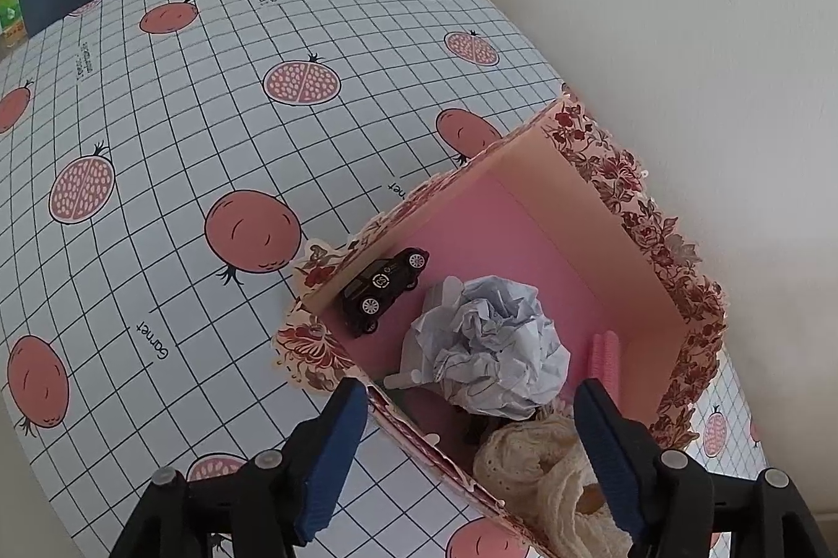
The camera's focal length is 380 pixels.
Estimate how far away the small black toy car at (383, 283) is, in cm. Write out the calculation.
Real size ≈ 6.6 cm
Endpoints: (346, 324), (416, 248)
Size in the image = sqrt((416 - 346)^2 + (324 - 248)^2) = 103 px
Distance from the camera = focal length * real size / size in the image = 380 * 6.6 / 103 = 24.3 cm
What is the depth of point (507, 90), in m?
0.39
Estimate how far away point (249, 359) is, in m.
0.21
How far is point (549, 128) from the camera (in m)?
0.27
